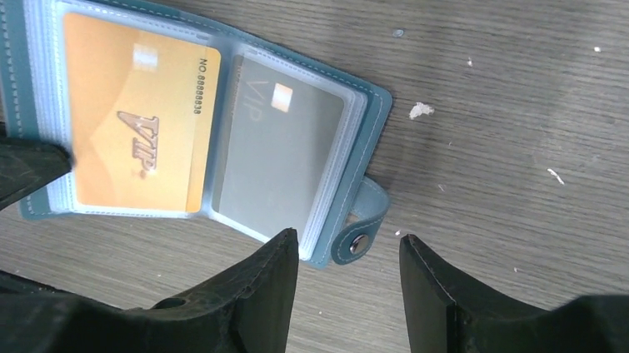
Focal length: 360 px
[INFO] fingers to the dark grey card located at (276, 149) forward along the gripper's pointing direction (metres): 0.04
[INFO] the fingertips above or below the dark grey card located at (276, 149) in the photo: below
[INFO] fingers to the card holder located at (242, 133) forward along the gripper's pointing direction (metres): 0.05
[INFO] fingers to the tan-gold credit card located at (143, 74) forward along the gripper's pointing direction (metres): 0.05
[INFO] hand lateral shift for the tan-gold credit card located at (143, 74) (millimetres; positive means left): 84
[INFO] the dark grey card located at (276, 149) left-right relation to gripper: left
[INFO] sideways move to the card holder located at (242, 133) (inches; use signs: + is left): 2
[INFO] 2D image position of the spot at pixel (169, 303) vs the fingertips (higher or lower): lower
